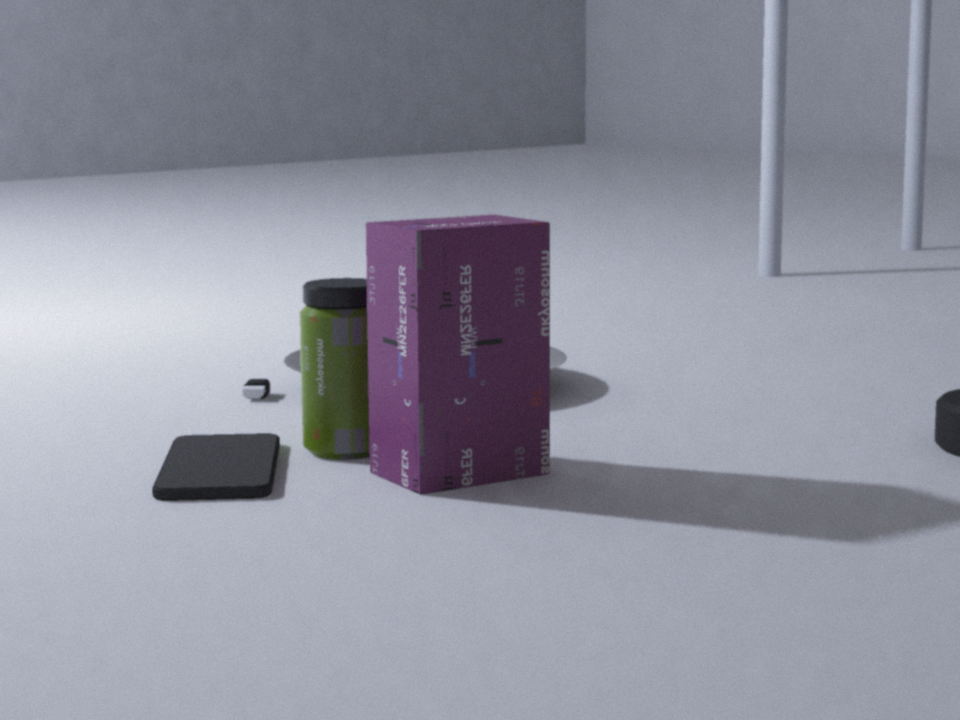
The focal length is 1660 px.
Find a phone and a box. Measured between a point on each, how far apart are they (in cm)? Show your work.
Phone: at (218, 467), depth ≈ 108.0 cm
Box: at (458, 350), depth ≈ 103.9 cm
Offset across the image ≈ 17.5 cm
Depth offset = 108.0 - 103.9 = 4.1 cm
Straight-line distance = √(offset across the image² + depth offset²) = √(17.5² + 4.1²) = 18.0 cm
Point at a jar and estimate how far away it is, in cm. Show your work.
Pixel: (335, 368)
Edges: (332, 278), (336, 459)
Span in pixels = √((336 - 332)² + (459 - 278)²) = 181 px
True span ≈ 12.3 cm
Depth = focal length · true span / span in pixels = 1660 · 12.3 / 181 = 112.8 cm
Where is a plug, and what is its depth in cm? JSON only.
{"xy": [256, 389], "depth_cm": 132.8}
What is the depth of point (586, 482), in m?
1.069
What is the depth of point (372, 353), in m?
1.076
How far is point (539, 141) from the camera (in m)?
5.322
